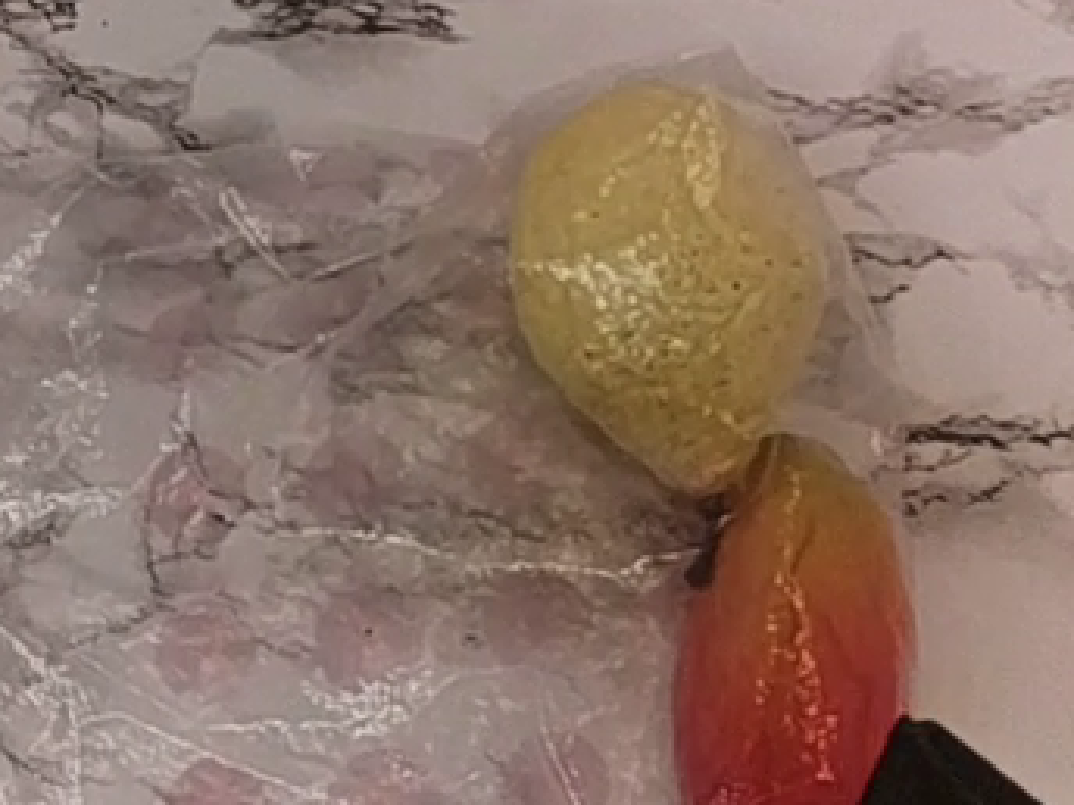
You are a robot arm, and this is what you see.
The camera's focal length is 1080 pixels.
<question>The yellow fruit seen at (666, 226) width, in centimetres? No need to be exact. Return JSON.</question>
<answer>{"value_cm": 7}</answer>
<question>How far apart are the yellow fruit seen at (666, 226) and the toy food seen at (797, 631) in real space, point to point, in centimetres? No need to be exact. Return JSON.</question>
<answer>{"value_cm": 8}</answer>
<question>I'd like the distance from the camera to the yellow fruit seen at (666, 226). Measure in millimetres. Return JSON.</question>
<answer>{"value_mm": 204}</answer>
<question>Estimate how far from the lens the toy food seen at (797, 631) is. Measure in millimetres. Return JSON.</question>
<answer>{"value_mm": 192}</answer>
